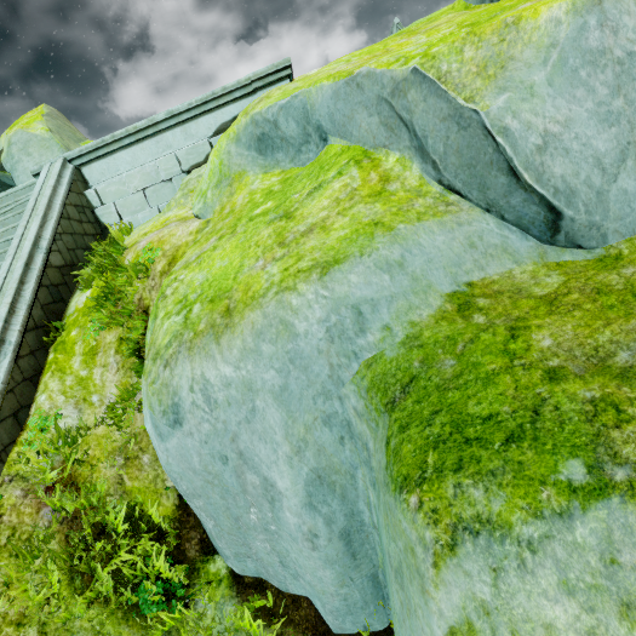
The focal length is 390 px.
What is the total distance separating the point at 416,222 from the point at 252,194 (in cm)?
303

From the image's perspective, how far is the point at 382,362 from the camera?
284cm

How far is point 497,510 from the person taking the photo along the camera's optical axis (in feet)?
6.21

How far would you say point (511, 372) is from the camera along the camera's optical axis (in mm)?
2331

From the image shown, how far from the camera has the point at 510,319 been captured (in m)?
2.64

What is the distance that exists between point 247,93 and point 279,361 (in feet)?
24.7

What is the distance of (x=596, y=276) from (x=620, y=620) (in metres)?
1.96

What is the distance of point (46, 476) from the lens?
4.30 meters

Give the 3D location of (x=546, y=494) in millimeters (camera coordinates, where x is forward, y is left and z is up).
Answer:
(1875, -1097, -849)

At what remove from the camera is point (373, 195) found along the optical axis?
140 inches

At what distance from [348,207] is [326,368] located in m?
1.52

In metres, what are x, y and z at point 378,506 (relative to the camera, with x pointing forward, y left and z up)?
(2.70, -0.42, -1.32)

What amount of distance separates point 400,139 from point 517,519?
10.9 feet

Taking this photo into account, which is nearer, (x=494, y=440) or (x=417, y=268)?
(x=494, y=440)

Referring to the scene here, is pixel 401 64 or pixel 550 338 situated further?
pixel 401 64

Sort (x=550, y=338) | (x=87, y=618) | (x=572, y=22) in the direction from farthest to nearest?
(x=87, y=618), (x=572, y=22), (x=550, y=338)

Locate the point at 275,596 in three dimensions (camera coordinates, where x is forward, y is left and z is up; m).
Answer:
(3.72, 0.41, -2.71)

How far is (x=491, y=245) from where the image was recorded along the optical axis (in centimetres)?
313

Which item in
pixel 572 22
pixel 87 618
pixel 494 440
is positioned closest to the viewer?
pixel 494 440

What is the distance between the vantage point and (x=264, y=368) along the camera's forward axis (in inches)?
121

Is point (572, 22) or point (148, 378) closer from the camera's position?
point (572, 22)

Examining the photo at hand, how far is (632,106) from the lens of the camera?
105 inches

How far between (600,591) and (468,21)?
20.2 ft
